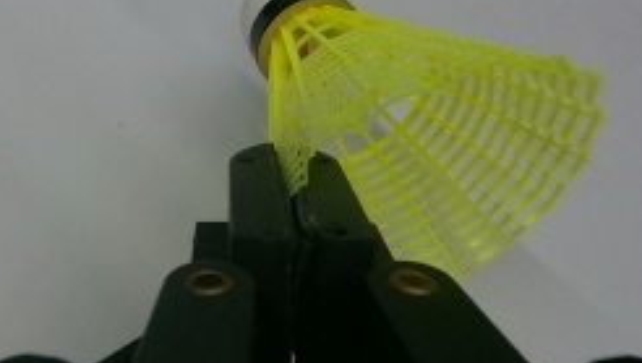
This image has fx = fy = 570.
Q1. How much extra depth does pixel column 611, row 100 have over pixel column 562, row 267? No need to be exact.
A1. 4 centimetres

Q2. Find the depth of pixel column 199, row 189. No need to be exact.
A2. 14 centimetres

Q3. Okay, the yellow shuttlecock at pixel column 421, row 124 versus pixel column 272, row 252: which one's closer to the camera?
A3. pixel column 272, row 252

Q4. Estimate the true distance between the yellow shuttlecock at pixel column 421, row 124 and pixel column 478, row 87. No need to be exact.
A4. 2 centimetres

